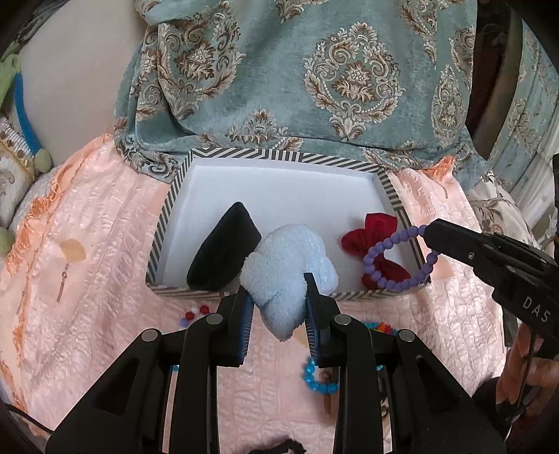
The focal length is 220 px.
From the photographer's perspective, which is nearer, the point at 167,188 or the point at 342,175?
the point at 167,188

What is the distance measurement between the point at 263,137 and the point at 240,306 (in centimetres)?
33.7

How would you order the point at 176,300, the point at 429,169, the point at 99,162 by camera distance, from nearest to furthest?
1. the point at 176,300
2. the point at 99,162
3. the point at 429,169

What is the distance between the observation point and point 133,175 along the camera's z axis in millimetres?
313

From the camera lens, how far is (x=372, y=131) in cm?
38.4

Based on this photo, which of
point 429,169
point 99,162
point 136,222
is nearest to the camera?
point 136,222

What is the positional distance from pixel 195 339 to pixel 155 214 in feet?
0.850

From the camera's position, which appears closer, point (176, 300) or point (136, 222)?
point (176, 300)

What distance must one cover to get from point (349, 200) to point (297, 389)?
27.6cm

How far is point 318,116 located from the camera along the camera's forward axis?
0.359 meters

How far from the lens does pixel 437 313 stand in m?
0.219

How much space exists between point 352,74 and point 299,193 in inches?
10.53

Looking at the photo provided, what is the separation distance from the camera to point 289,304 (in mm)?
92

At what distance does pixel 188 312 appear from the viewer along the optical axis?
0.631 ft

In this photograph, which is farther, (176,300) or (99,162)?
(99,162)

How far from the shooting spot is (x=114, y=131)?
0.930ft

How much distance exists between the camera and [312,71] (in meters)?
0.312

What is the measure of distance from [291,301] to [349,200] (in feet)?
0.893

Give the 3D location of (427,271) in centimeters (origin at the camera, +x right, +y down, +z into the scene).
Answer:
(11.4, 3.2, 13.2)

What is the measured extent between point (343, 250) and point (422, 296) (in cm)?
13.1

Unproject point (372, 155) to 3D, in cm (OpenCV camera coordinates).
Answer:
(19.7, -15.2, 39.6)

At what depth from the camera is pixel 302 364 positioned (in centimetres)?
18.3

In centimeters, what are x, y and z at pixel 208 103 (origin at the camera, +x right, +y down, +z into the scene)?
(-12.7, -23.2, 33.8)
